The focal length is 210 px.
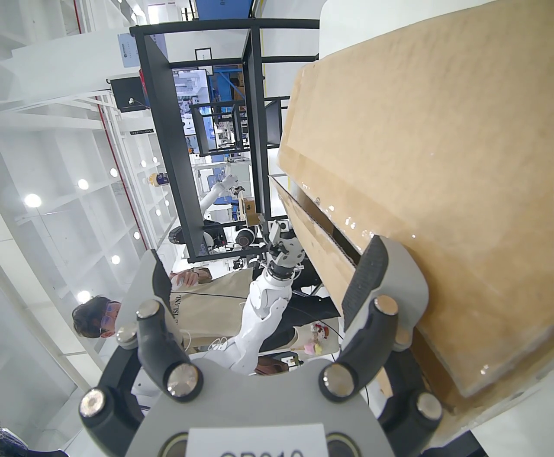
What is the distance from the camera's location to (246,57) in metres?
0.817

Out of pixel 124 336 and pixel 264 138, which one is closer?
pixel 124 336

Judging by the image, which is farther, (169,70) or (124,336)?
(169,70)

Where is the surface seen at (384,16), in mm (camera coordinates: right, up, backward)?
(178, 329, -287)

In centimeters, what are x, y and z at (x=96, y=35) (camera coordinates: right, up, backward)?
(-245.2, 279.8, -266.7)

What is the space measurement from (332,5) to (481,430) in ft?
2.521

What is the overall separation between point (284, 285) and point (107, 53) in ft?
14.031

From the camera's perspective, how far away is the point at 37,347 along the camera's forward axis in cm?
306.4

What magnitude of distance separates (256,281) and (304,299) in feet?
1.409

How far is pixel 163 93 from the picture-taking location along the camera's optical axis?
0.686m

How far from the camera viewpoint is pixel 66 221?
12.635 ft

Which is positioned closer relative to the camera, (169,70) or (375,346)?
(375,346)

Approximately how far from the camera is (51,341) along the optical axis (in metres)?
3.319

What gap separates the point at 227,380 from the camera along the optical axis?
0.207 feet

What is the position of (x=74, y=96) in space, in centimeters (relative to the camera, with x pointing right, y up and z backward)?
(-306.8, 212.9, -307.0)

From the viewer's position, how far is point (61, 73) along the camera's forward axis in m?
2.818

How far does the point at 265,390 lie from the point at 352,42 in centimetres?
54.0

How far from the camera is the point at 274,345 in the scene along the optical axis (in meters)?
0.991

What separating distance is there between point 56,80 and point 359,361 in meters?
4.851

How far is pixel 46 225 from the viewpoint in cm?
348.3

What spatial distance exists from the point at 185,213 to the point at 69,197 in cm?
482.8
